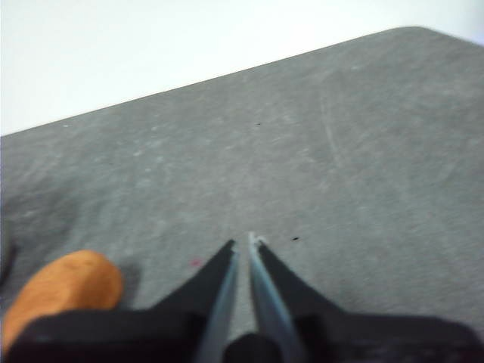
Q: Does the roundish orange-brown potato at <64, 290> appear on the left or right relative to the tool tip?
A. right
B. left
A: B. left
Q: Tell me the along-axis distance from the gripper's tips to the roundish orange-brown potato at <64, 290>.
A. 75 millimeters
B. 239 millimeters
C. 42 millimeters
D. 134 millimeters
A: A. 75 millimeters
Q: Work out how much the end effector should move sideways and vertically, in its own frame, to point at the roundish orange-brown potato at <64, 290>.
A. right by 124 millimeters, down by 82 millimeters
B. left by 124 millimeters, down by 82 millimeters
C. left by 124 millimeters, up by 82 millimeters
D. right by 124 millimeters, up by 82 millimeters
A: B. left by 124 millimeters, down by 82 millimeters
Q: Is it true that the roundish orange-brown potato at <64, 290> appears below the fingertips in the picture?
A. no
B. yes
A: B. yes
